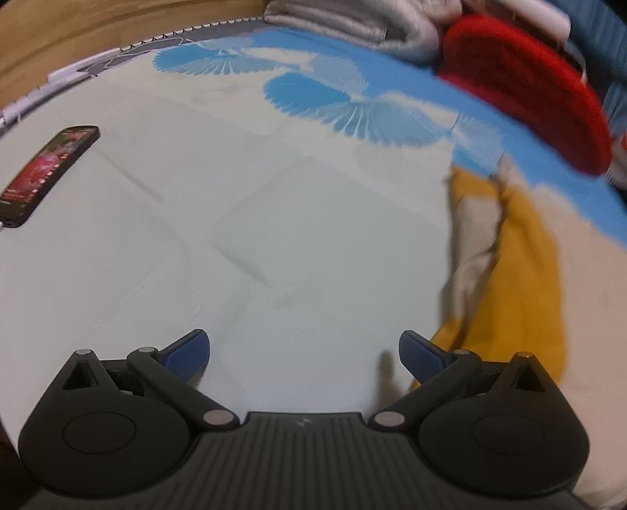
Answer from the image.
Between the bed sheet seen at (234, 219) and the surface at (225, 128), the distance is 5.6 in.
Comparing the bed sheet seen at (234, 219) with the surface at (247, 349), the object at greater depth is the bed sheet seen at (234, 219).
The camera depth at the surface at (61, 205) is 7.8 in.
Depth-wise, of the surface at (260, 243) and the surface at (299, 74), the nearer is the surface at (260, 243).
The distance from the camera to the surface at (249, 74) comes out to 15.7 in.
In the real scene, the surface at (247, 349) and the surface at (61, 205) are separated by 8.9 in, point to point.
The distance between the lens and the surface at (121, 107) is 12.0 in.
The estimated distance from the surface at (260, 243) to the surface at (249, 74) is 14.1 in.
